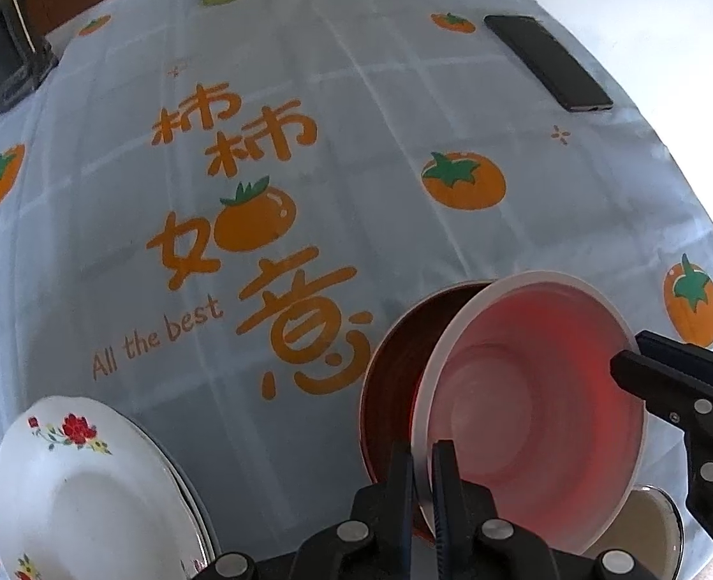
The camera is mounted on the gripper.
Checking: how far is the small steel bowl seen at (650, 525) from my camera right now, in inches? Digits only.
6
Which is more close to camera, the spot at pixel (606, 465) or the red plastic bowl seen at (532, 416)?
spot at pixel (606, 465)
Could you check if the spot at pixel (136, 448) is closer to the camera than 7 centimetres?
no
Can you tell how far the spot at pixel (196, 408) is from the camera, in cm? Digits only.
21
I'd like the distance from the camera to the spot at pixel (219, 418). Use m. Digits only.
0.21
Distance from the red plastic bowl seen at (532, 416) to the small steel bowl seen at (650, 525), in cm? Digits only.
12
